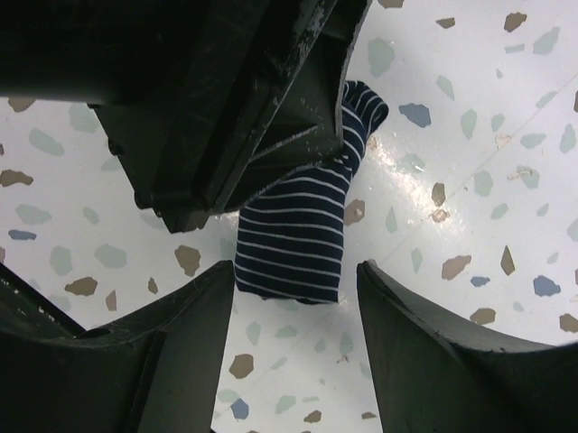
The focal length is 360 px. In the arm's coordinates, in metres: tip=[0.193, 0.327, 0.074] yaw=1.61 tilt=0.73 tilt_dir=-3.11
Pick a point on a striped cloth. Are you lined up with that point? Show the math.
Striped cloth: pixel (290, 241)
Going straight down, the gripper lands at: (293, 258)
Error right in the picture: about -0.001 m
Error up in the picture: about 0.007 m
Picture right, in the arm's axes = (cos(yaw), sin(yaw)) = (cos(1.61), sin(1.61)) = (-0.039, 0.999)
Picture up, in the arm's axes = (-sin(yaw), cos(yaw)) = (-0.999, -0.039)
Move = error right * picture right + error up * picture up = -0.001 * (-0.039, 0.999) + 0.007 * (-0.999, -0.039) = (-0.007, -0.001) m
New position = tip + move = (0.193, 0.327) + (-0.007, -0.001) = (0.186, 0.326) m
Distance to move = sqrt((-0.007)^2 + (-0.001)^2) = 0.007 m
Lined up (within 0.02 m)? 0.007 < 0.02, so yes
